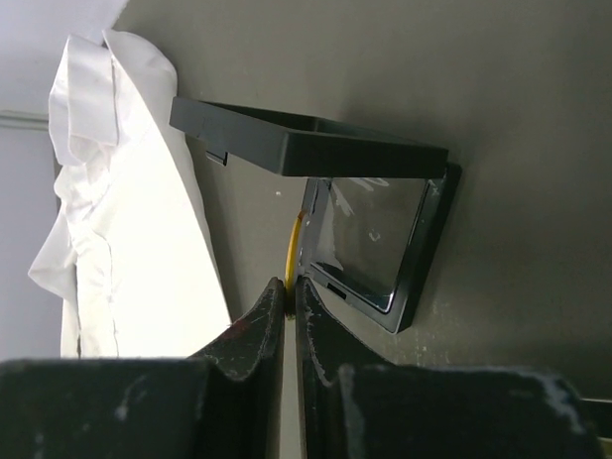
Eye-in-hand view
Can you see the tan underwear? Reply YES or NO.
NO
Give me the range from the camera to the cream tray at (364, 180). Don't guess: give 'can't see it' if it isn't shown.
can't see it
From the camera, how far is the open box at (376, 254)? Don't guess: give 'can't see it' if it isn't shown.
16 cm
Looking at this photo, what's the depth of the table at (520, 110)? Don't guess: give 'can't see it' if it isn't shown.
12 cm
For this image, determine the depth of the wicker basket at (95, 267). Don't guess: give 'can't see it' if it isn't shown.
can't see it
